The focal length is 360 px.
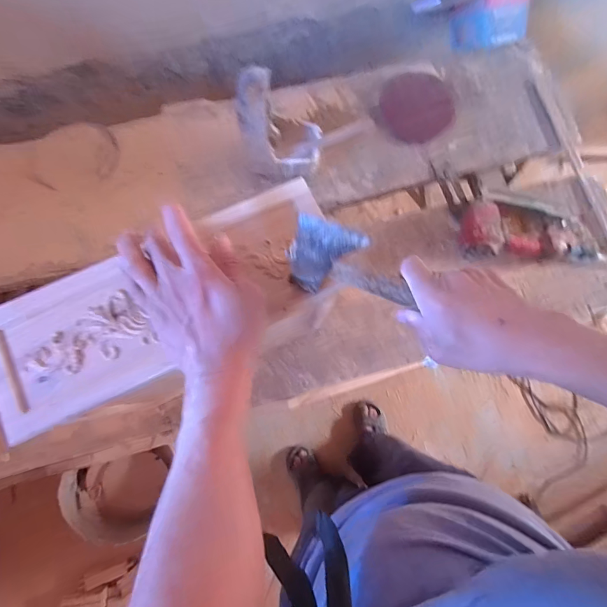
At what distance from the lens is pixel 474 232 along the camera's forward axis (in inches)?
27.83

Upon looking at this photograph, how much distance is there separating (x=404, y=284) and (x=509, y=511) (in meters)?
0.283

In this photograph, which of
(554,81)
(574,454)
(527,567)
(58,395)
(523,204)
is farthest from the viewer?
(574,454)

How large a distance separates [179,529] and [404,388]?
4.109 ft

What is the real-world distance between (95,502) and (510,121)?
1442mm

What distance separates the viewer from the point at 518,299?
29.9 centimetres

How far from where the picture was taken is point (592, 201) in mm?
793

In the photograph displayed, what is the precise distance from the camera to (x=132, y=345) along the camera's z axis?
348mm

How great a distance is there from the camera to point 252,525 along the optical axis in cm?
25.6

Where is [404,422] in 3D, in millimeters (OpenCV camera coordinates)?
(383, 451, 1358)

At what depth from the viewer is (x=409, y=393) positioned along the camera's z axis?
4.518 feet

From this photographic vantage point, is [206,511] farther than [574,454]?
No

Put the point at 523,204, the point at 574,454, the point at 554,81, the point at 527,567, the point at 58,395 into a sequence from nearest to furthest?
the point at 527,567
the point at 58,395
the point at 523,204
the point at 554,81
the point at 574,454

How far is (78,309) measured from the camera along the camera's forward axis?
1.168 ft

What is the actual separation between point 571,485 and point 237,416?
1539mm

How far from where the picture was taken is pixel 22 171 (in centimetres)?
73.7

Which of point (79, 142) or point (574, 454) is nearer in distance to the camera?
point (79, 142)

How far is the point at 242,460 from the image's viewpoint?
10.92 inches

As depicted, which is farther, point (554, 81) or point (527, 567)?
point (554, 81)

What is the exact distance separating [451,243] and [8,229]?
923mm

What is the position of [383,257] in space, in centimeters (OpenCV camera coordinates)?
(16.9, -9.6, 75.6)

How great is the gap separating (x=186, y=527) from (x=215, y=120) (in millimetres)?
795

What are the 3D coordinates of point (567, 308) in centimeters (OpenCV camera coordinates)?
(54.9, 1.1, 74.9)
